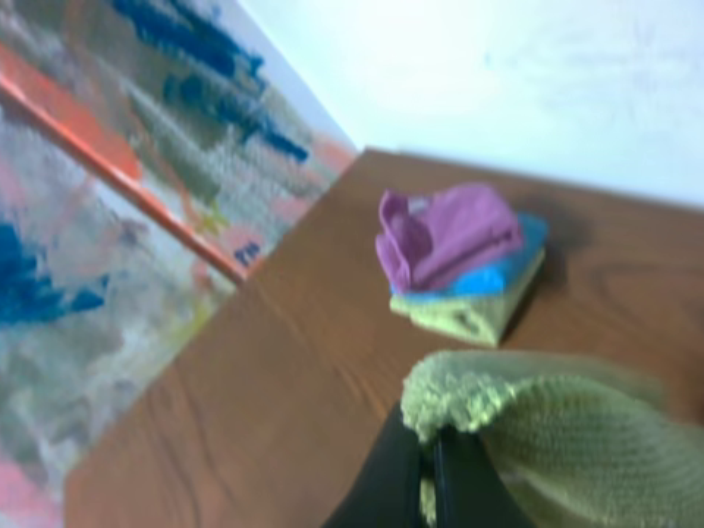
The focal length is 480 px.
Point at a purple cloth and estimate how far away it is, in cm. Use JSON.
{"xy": [451, 229], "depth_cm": 50.6}
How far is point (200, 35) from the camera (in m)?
0.962
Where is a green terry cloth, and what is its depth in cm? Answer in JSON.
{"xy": [464, 317], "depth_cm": 51.1}
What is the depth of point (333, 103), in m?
1.041
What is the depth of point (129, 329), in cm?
105.2
